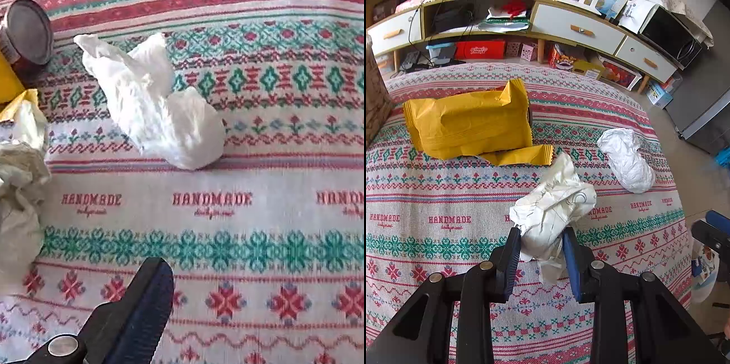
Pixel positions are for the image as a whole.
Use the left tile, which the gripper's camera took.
By my estimate, the crumpled cream paper @ <6, 198> is 21.6 cm from the camera.
From where the picture was taken, the tin can @ <28, 41> is about 26.8 cm away.
The camera's distance to the white tissue wad @ <157, 102> comes out to 18.6 cm.
In camera coordinates, pixel <183, 346> has a depth of 18.3 cm.
Pixel <361, 319> lies at roughly 16.2 cm from the camera.
